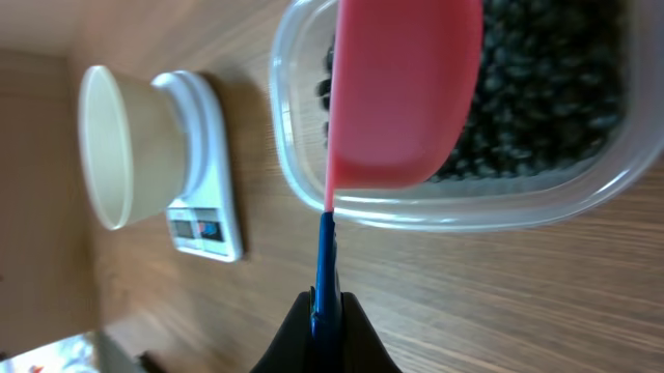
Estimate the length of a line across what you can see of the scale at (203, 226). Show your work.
Physical size ~ 21.5 cm
Opposite edges: (181, 70), (207, 257)
Size in pixels = sqrt((207 - 181)**2 + (257 - 70)**2) = 189 px
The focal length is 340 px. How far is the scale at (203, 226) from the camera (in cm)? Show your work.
Depth = focal length * physical size / size in pixels = 340 * 21.5 / 189 = 38.7 cm
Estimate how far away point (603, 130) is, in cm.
12.3
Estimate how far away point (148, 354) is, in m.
0.678
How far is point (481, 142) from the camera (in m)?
0.159
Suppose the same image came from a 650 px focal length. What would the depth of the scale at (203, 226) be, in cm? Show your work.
Depth = focal length * physical size / size in pixels = 650 * 21.5 / 189 = 73.9 cm
